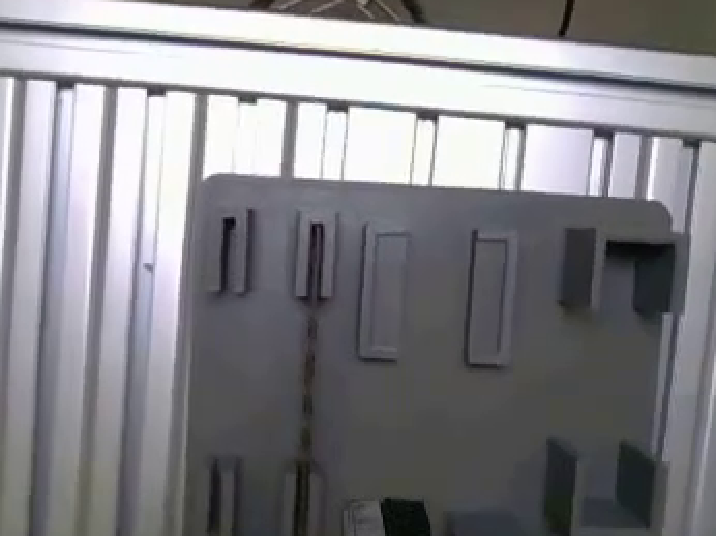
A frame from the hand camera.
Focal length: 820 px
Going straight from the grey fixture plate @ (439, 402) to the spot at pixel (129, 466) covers 14 cm.
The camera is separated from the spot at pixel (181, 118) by 36 cm.
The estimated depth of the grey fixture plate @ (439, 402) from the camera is 36 cm.
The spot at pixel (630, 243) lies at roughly 34 cm from the camera.
